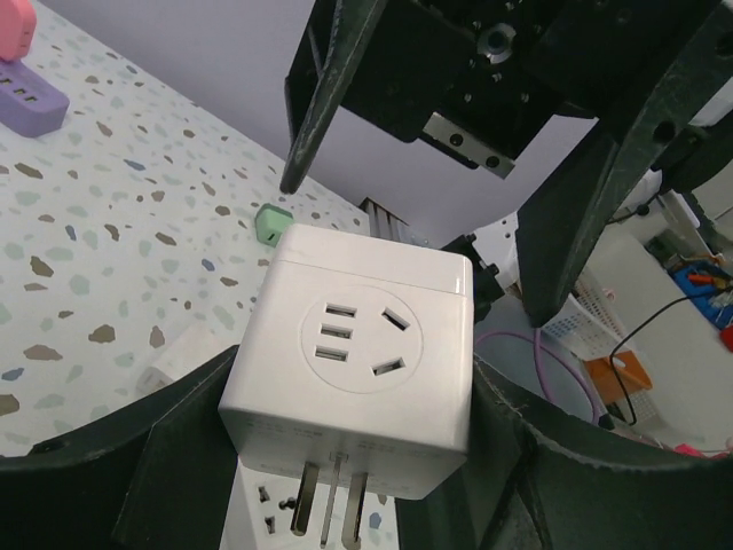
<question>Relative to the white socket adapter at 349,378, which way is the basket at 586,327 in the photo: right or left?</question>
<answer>Right</answer>
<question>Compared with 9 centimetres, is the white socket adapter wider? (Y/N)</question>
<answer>N</answer>
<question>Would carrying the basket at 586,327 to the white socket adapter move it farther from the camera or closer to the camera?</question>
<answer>Closer</answer>
